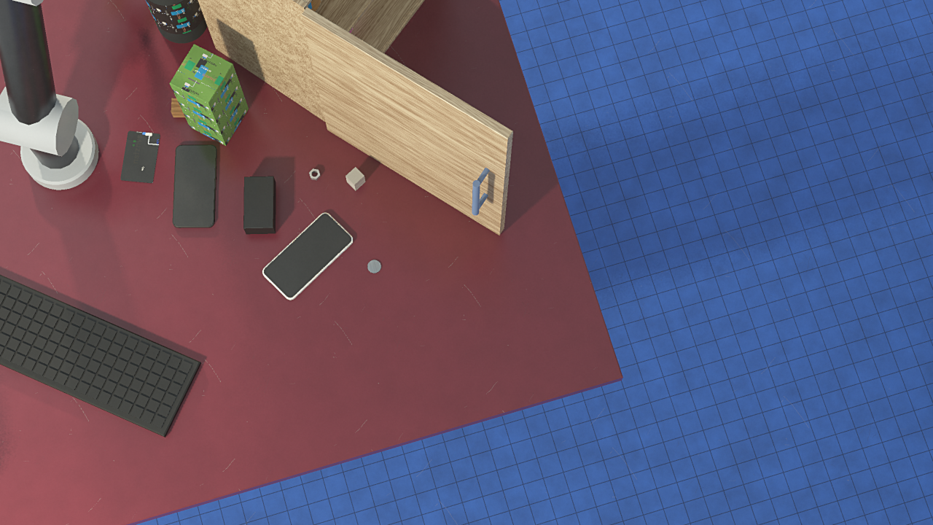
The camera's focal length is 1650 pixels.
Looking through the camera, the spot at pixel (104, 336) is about 262 cm away.
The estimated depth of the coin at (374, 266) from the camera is 267 cm.
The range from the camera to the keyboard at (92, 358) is 262 cm.
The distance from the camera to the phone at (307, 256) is 267 cm.
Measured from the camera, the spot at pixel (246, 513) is 338 cm away.
